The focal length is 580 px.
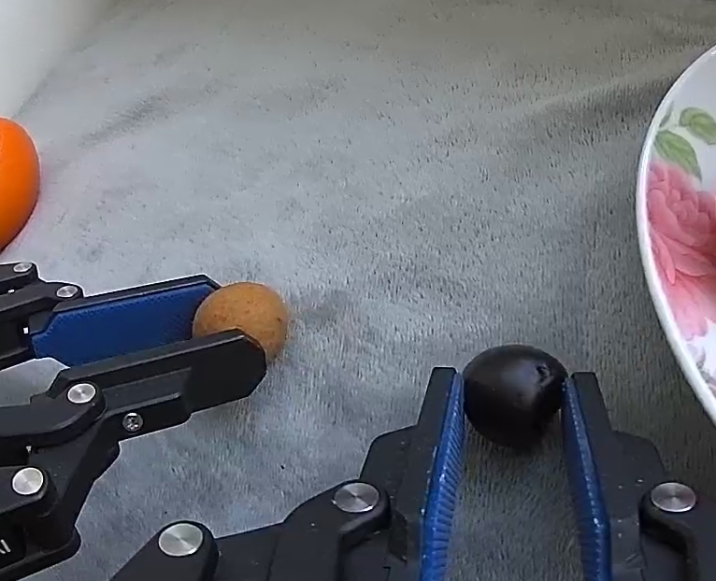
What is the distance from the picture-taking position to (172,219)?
8.50 inches

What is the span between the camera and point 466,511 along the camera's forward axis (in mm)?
123

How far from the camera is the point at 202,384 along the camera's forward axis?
0.453 feet

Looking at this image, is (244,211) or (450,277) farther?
(244,211)

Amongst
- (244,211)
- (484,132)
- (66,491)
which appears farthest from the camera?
(244,211)

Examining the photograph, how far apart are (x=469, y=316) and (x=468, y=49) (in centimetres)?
11.7

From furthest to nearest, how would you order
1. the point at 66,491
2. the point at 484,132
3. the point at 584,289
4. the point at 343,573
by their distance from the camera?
the point at 484,132 > the point at 584,289 > the point at 66,491 > the point at 343,573

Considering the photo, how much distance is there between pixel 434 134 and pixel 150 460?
0.457 feet

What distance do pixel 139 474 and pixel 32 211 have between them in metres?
0.174

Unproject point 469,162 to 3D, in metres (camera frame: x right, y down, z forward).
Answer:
(0.035, -0.040, 0.176)

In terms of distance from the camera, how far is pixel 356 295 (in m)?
0.166

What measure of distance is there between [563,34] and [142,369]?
0.186m

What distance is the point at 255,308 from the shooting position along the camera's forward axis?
0.154m

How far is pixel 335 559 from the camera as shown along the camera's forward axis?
0.071 meters

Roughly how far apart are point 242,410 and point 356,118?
11.3cm

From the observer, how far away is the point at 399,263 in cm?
16.6

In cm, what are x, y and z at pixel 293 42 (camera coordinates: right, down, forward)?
(-3.5, -11.4, 25.4)

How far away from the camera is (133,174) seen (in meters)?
0.244

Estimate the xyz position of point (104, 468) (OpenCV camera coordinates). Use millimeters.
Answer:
(-57, 38, 113)

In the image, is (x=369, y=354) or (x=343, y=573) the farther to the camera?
(x=369, y=354)

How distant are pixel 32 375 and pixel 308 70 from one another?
17.0 centimetres

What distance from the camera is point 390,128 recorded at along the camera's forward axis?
7.82 inches
